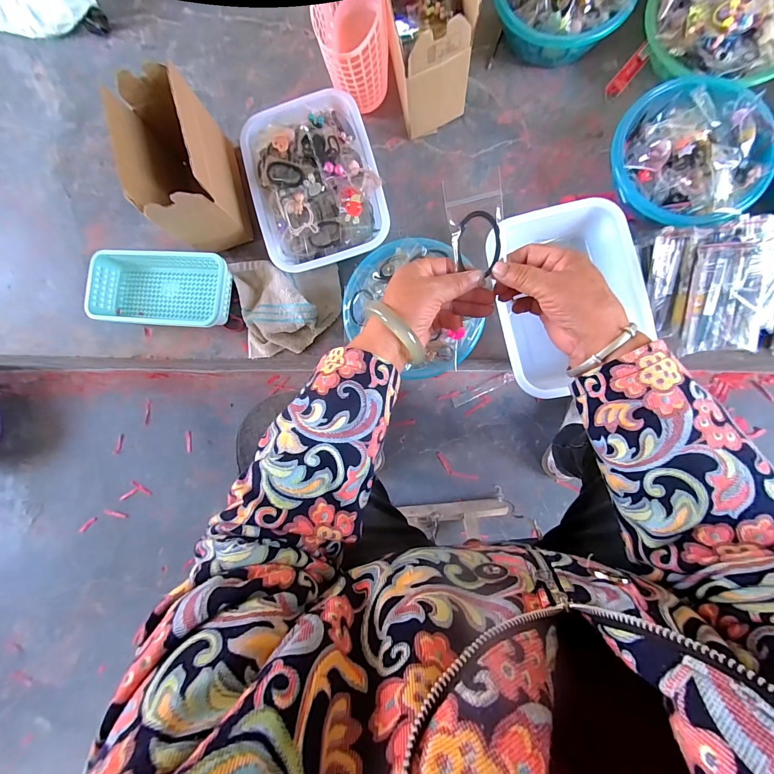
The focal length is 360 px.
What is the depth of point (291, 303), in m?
0.62
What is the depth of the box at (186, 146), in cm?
59.6
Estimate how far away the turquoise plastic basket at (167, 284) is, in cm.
65.9
